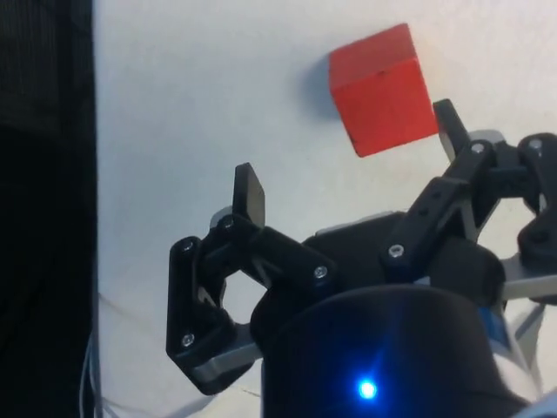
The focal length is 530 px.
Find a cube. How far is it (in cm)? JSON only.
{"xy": [381, 90], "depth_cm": 28.5}
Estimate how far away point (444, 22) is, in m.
0.312
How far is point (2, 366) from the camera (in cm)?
84.8
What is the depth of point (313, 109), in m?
0.352
